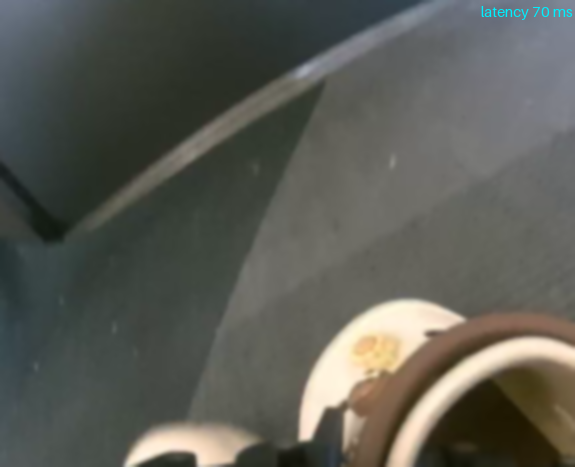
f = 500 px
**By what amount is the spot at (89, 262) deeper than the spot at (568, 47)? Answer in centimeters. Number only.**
23.6

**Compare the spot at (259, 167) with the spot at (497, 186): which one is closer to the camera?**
spot at (497, 186)

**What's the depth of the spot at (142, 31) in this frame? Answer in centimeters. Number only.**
72.2

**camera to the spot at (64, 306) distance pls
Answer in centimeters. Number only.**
59.0

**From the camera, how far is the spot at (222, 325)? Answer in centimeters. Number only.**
37.2

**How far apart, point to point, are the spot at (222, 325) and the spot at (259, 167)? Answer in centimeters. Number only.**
21.6

